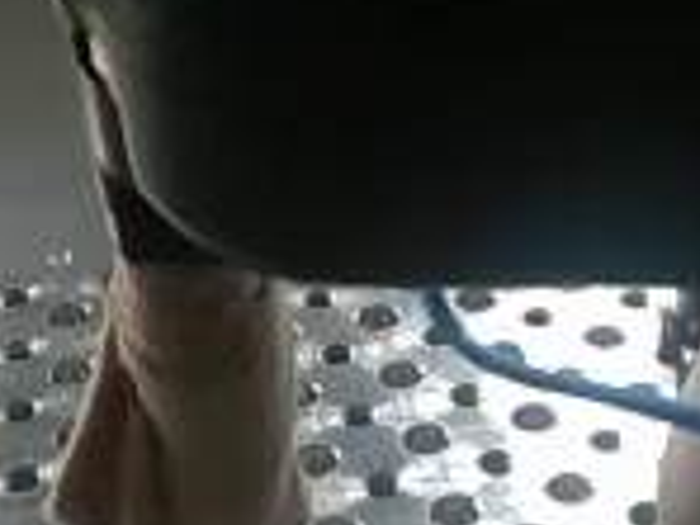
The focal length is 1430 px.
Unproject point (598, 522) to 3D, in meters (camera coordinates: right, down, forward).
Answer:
(0.040, 0.042, 0.229)

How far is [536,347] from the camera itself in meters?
0.272

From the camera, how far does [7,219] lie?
33.0cm

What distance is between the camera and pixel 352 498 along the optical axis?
239 millimetres

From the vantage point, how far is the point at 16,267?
12.29 inches

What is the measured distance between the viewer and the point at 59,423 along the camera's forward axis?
10.40 inches

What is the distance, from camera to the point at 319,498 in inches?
9.45

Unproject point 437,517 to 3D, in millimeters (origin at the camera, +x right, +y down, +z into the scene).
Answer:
(14, 42, 234)

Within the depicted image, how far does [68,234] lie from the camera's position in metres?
0.322

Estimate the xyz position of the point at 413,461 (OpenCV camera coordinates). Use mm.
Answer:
(11, 34, 246)

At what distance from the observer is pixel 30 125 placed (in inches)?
76.27

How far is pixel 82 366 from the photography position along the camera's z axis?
28.0 cm
